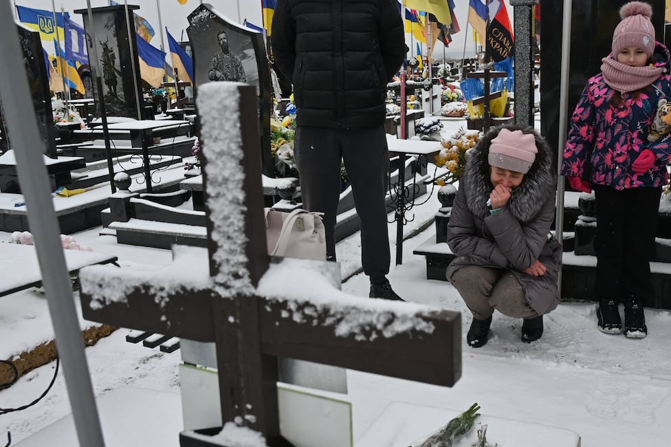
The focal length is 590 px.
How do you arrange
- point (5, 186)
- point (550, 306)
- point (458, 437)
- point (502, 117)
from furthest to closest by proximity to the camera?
1. point (502, 117)
2. point (5, 186)
3. point (550, 306)
4. point (458, 437)

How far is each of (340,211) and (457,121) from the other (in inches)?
416

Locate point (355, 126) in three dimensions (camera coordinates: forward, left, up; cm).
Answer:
(334, -12, 55)

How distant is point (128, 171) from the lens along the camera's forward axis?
7.37 m

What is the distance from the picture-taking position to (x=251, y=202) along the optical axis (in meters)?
0.97

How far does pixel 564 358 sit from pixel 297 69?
212 cm

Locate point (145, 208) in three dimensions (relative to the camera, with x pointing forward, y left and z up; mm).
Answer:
(5576, 1713, 143)

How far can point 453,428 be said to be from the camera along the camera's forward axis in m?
1.99

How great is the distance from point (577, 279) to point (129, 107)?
574 cm

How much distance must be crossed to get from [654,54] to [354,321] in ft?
9.28

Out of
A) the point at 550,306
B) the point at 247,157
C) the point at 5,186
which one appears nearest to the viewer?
the point at 247,157

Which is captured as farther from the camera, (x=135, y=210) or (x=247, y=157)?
(x=135, y=210)

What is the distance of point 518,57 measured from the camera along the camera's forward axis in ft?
12.1

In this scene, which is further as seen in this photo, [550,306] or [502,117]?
[502,117]

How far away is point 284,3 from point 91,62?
15.2 feet

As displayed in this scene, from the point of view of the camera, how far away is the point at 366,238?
138 inches

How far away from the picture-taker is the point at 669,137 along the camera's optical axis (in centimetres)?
283

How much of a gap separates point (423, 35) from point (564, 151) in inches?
593

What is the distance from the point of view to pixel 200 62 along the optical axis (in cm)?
563

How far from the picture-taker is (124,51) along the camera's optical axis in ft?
23.1

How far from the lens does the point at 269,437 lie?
3.45 ft

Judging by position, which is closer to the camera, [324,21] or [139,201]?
[324,21]

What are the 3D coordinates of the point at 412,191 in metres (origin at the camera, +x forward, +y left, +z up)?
(6.47, -0.85, 0.35)
